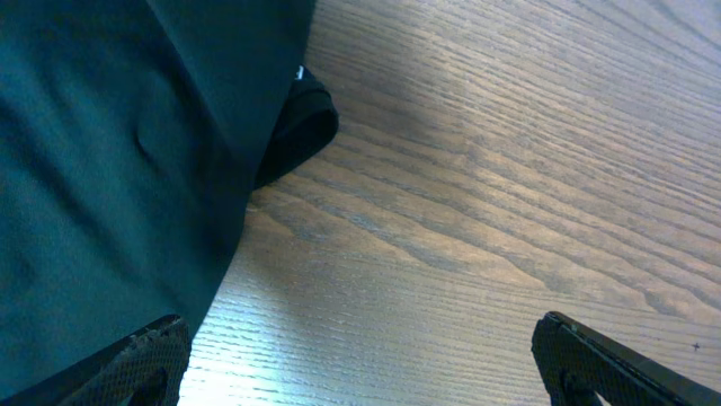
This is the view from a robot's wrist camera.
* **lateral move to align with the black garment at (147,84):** 3.7 in left.
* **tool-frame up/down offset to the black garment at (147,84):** 2.0 in up.
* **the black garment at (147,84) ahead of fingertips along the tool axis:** 3.7 in.
